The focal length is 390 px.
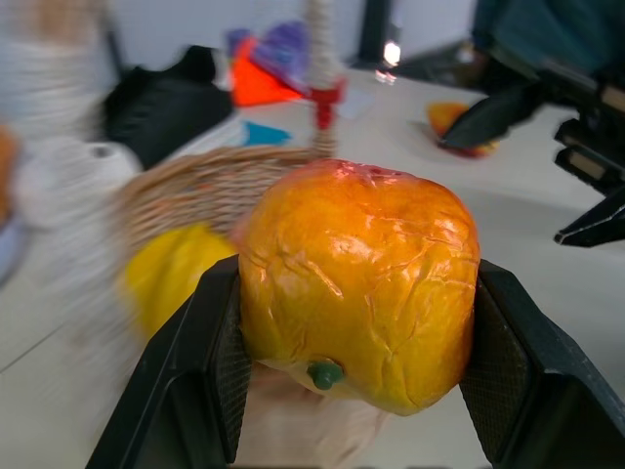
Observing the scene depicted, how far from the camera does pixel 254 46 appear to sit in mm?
651

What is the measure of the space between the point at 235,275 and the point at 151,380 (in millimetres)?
28

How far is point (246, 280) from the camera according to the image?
0.079 metres

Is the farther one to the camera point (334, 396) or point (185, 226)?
point (185, 226)

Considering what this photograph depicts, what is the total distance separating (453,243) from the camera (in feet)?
0.249

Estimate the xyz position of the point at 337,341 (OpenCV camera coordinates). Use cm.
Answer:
(0.5, 2.0, 7.2)

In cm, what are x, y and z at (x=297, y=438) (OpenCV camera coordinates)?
(-0.6, 8.5, 16.1)

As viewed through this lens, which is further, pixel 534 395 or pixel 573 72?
pixel 573 72

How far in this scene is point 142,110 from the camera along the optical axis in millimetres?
377

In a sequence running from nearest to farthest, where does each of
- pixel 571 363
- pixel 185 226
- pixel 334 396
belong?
pixel 571 363
pixel 334 396
pixel 185 226

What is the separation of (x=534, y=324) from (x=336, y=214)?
0.040 meters

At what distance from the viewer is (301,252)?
7.2 cm

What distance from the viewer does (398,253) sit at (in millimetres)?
72

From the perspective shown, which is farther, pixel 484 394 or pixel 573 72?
pixel 573 72

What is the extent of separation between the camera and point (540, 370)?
0.197 feet

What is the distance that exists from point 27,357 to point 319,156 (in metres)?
0.244

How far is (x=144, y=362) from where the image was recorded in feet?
0.209

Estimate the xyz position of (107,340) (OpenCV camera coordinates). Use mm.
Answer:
(-64, 33, 120)

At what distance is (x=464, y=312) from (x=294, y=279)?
0.110ft

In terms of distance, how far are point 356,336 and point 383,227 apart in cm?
2.1

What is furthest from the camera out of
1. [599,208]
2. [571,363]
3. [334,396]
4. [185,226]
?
[185,226]

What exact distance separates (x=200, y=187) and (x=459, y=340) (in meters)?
0.232

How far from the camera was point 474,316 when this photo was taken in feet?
0.256
